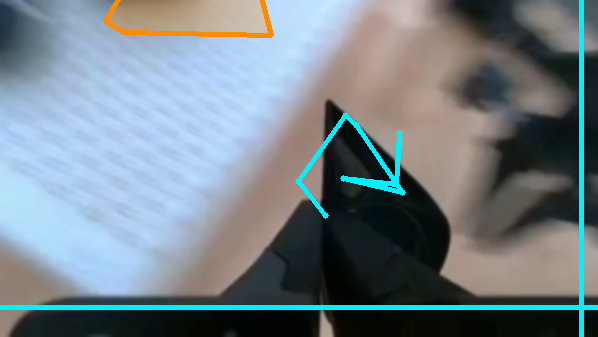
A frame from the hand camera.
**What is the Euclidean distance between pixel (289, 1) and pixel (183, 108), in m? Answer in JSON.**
{"estimate_m": 0.106}

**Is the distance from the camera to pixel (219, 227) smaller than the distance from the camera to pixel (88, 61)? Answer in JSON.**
{"estimate": false}

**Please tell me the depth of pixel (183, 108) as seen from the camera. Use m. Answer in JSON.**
{"estimate_m": 0.181}

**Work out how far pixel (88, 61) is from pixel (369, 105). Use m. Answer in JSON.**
{"estimate_m": 0.317}

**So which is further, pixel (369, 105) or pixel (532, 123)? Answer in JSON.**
{"estimate": "pixel (369, 105)"}

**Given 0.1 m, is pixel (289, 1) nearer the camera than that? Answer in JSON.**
{"estimate": false}

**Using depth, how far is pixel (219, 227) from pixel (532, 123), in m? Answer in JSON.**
{"estimate_m": 0.238}

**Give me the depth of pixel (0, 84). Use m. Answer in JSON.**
{"estimate_m": 0.150}

